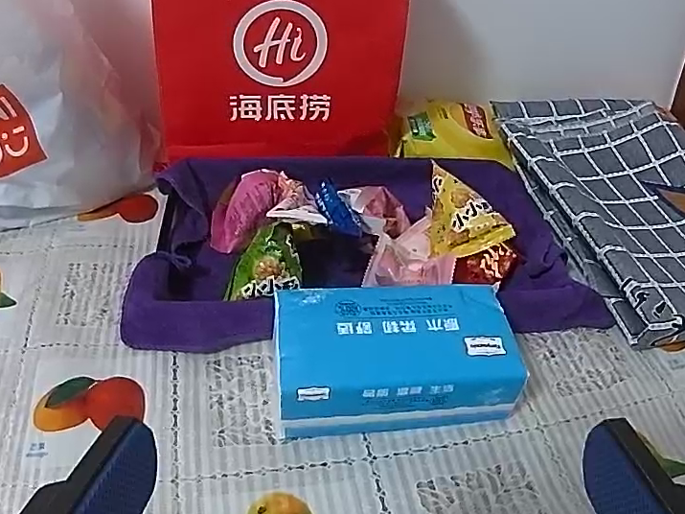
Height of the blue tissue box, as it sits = 0.061 meters
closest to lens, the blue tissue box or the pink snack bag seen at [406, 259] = the blue tissue box
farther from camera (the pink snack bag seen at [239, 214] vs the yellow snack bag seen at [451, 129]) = the yellow snack bag
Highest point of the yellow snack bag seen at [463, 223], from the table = 0.076 meters
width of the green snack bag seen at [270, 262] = 0.048 meters
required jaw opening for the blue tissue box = 0.093 meters
